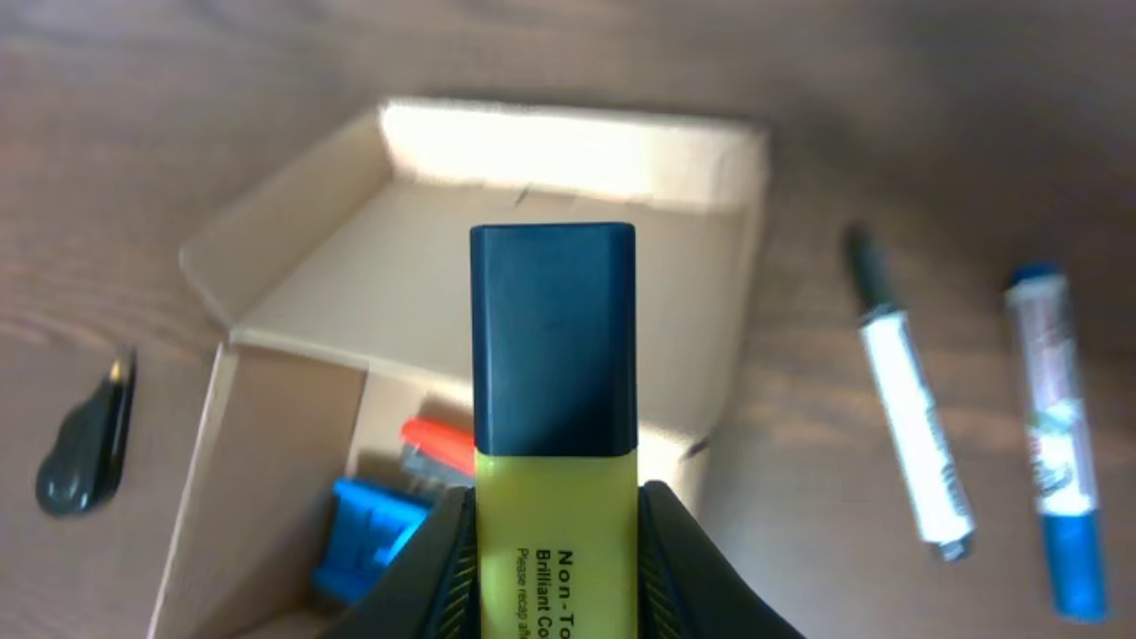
Q: What's the real length of the pen seen at 945,522, longest dimension (mm)? No need to be exact.
A: 145 mm.
Q: What's the camera depth reading for the pen seen at 945,522 (mm)? No need to be exact.
A: 231 mm.
Q: If I'm looking through this camera, how far away is the blue marker seen at 1039,290 (mm)? No need to be exact.
A: 237 mm.
Q: Tell me how far it is between the blue marker seen at 1039,290 and the pen seen at 945,522. (Unit: mm) No need to be exact.
A: 104 mm.
